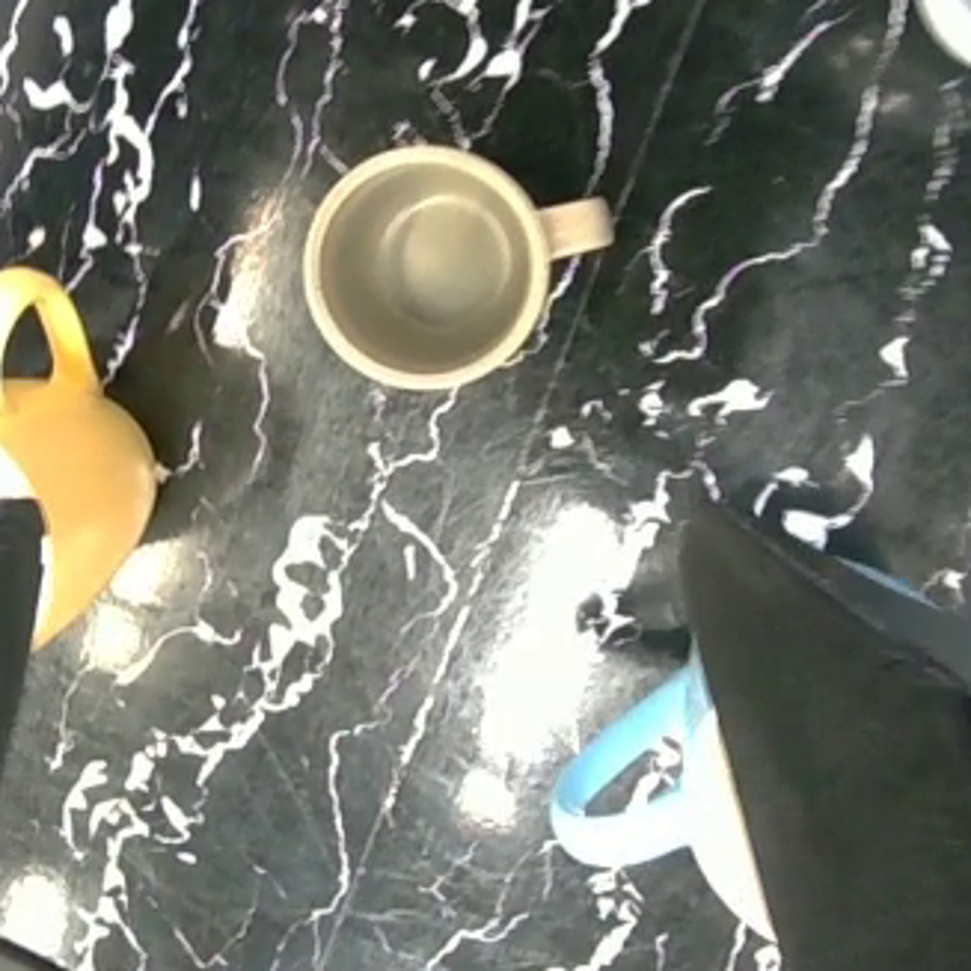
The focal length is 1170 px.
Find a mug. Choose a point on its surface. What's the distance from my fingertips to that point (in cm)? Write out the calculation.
Where the fingertips would meet: at (360, 529), depth ≈ 14.9 cm
Mug: at (432, 247), depth ≈ 36.7 cm
Ahead = object depth - fingertip depth = 36.7 - 14.9 = 21.8 cm
Right of the fingertips ≈ 2.0 cm
Down from the fingertips ≈ -6.0 cm
Distance = √(ahead² + right² + down²) = √(21.8² + 2.0² + (-6.0)²) = 22.7 cm
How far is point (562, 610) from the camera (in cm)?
37.8
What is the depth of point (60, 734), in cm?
42.2
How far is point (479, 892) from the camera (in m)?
0.397
